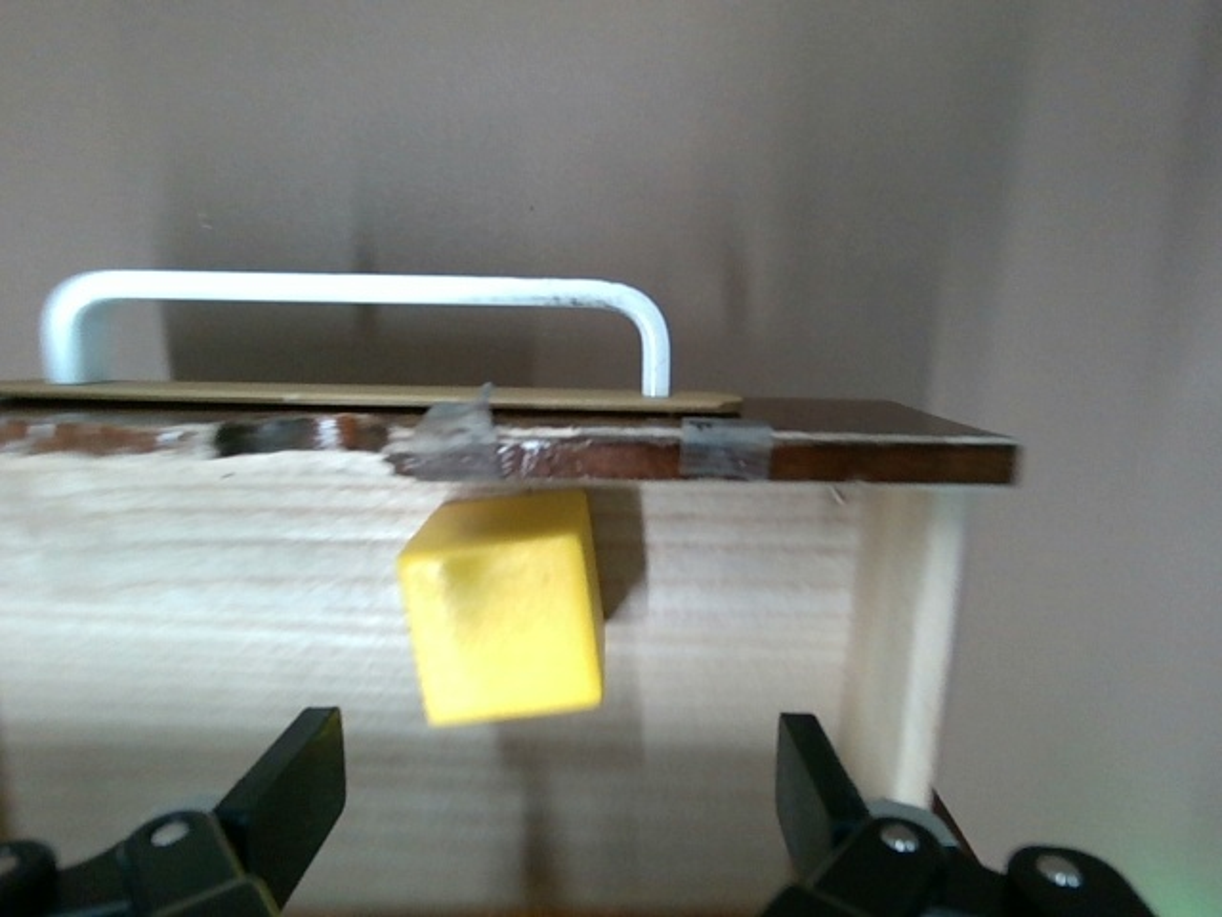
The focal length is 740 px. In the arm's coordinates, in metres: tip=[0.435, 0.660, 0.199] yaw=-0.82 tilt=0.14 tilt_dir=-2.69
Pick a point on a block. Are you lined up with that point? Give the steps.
Block: pixel (505, 606)
Where the gripper would land: (578, 655)
Gap right in the image ≈ -0.020 m
Gap up in the image ≈ 0.014 m
Image right, in the arm's axes = (cos(yaw), sin(yaw)) = (cos(-0.82), sin(-0.82)) = (0.682, -0.731)
Image up, in the arm's axes = (-sin(yaw), cos(yaw)) = (0.731, 0.682)
Move = gap right · image right + gap up · image up = -0.020 · (0.682, -0.731) + 0.014 · (0.731, 0.682) = (-0.003, 0.024) m
Goal = tip + move = (0.435, 0.660) + (-0.003, 0.024) = (0.432, 0.684) m
Length of the move = √((-0.003)² + 0.024²) = 0.024 m
Lined up (within 0.02 m)? 0.024 ≥ 0.02, so no
